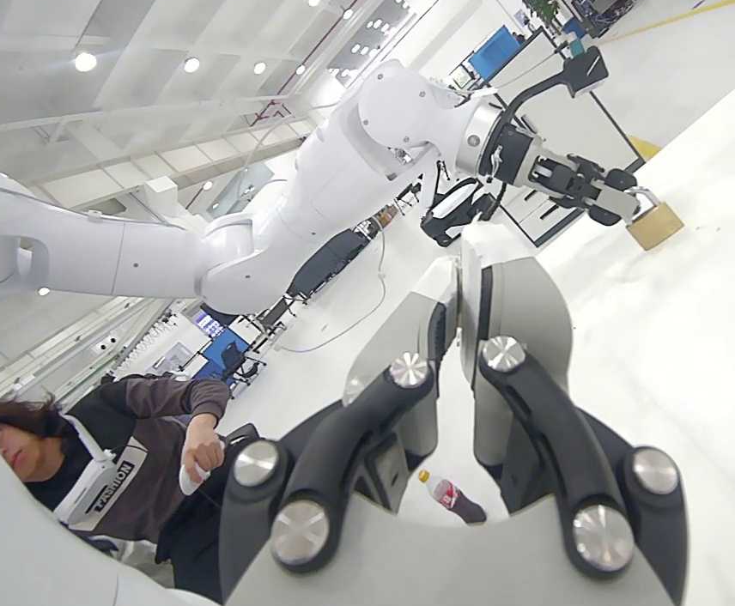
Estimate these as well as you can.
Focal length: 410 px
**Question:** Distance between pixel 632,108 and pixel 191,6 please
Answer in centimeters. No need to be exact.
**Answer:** Roughly 456 centimeters.

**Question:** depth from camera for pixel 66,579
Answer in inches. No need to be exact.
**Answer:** 14 inches or so.

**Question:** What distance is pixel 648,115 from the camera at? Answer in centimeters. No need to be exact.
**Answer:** 217 centimeters.

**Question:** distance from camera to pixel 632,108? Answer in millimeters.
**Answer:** About 2446 millimeters.

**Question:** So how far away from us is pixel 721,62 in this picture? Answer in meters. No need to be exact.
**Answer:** About 1.82 meters.

